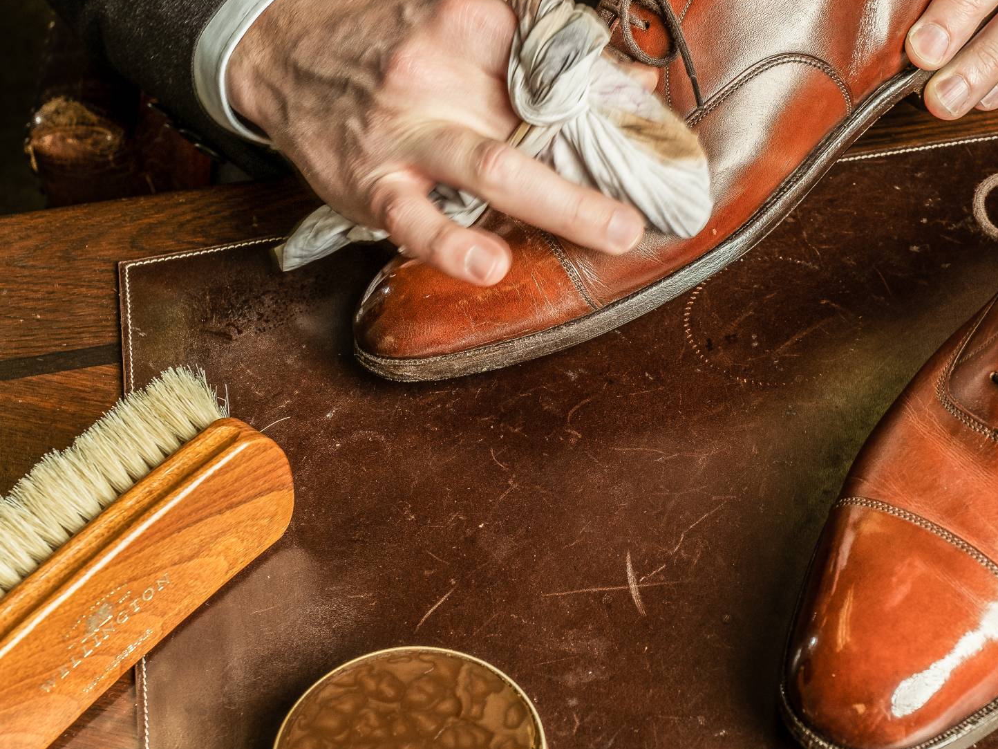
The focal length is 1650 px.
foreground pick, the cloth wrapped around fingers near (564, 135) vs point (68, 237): the cloth wrapped around fingers near (564, 135)
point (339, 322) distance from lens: 59 centimeters
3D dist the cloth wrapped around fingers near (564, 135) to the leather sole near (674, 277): 8 centimeters
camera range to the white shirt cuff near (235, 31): 58 centimeters
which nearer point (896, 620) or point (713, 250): point (896, 620)
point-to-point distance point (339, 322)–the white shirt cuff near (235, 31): 11 centimeters
